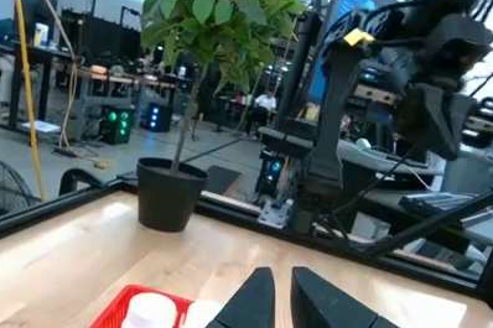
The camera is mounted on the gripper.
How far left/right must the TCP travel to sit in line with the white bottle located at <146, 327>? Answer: Left 8.2 centimeters
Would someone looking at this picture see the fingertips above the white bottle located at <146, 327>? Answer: Yes
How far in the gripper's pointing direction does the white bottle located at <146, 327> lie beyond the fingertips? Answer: 15.4 centimeters
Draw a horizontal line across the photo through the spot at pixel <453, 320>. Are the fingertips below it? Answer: No
